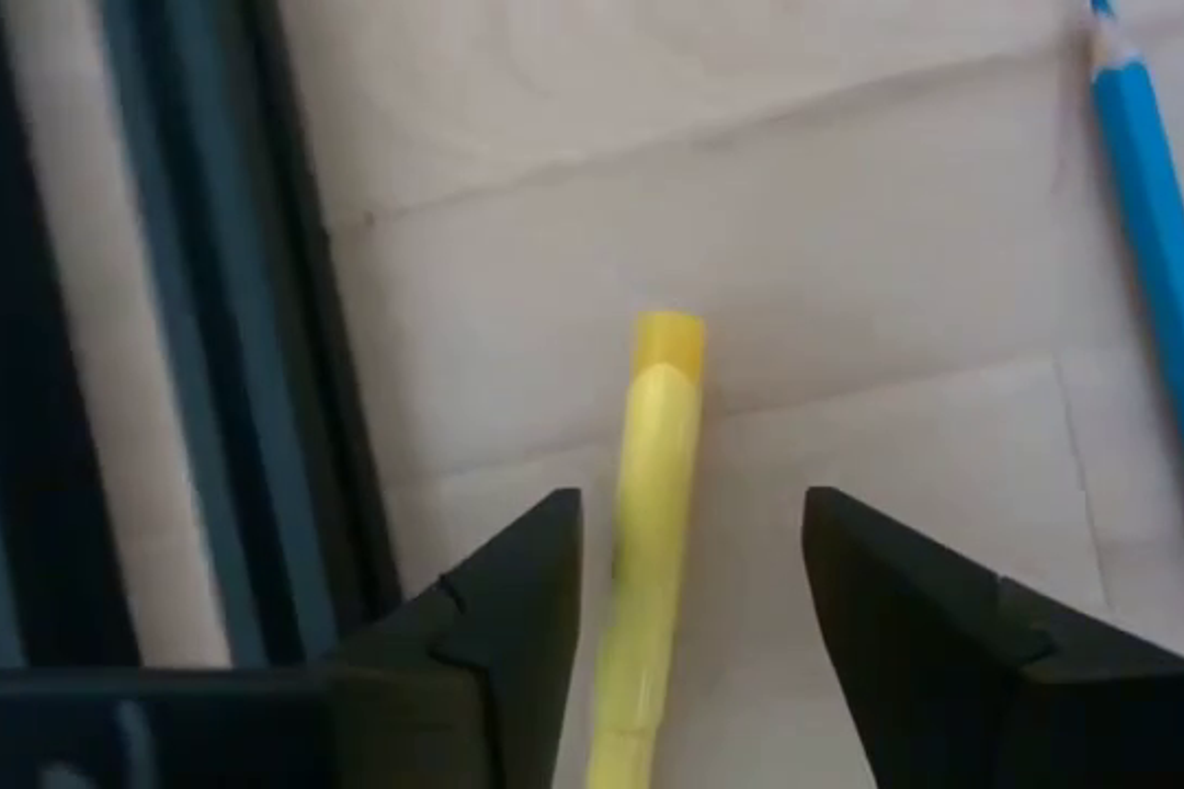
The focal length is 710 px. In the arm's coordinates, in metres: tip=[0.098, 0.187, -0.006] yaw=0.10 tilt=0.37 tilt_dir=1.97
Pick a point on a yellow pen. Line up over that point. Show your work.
Yellow pen: pixel (650, 527)
Going straight down, the gripper lands at: (700, 524)
Gap right in the image ≈ -0.007 m
Gap up in the image ≈ 0.001 m
Image right, in the arm's axes = (cos(yaw), sin(yaw)) = (cos(0.10), sin(0.10)) = (0.995, 0.100)
Image up, in the arm's axes = (-sin(yaw), cos(yaw)) = (-0.100, 0.995)
Move = gap right × image right + gap up × image up = -0.007 × (0.995, 0.100) + 0.001 × (-0.100, 0.995) = (-0.007, 0.000) m
Target = tip + move = (0.098, 0.187) + (-0.007, 0.000) = (0.091, 0.187) m
Length of the move = √((-0.007)² + 0.000²) = 0.007 m
Lined up already (within 0.02 m)? 0.007 < 0.02, so yes
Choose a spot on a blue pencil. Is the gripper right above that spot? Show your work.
Blue pencil: pixel (1178, 329)
Going straight down, the gripper lands at: (700, 524)
Gap right in the image ≈ 0.068 m
Gap up in the image ≈ 0.029 m
Image right, in the arm's axes = (cos(yaw), sin(yaw)) = (cos(0.10), sin(0.10)) = (0.995, 0.100)
Image up, in the arm's axes = (-sin(yaw), cos(yaw)) = (-0.100, 0.995)
Move = gap right × image right + gap up × image up = 0.068 × (0.995, 0.100) + 0.029 × (-0.100, 0.995) = (0.065, 0.036) m
Target = tip + move = (0.098, 0.187) + (0.065, 0.036) = (0.163, 0.223) m
Length of the move = √(0.065² + 0.036²) = 0.074 m
Lined up (within 0.02 m)? 0.074 ≥ 0.02, so no
